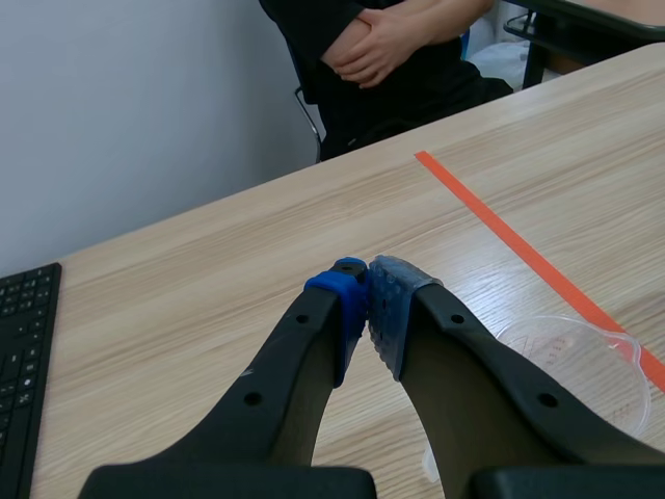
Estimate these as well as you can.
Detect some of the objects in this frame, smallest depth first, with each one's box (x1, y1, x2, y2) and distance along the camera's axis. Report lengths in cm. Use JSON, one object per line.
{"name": "orange tape strip", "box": [416, 152, 665, 392], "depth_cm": 33.7}
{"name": "clear plastic container", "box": [423, 316, 650, 481], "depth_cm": 34.0}
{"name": "black keyboard", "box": [0, 264, 61, 499], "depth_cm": 49.3}
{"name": "black chair", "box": [287, 42, 322, 163], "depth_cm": 104.3}
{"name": "white plastic bag", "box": [469, 42, 529, 89], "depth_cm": 203.9}

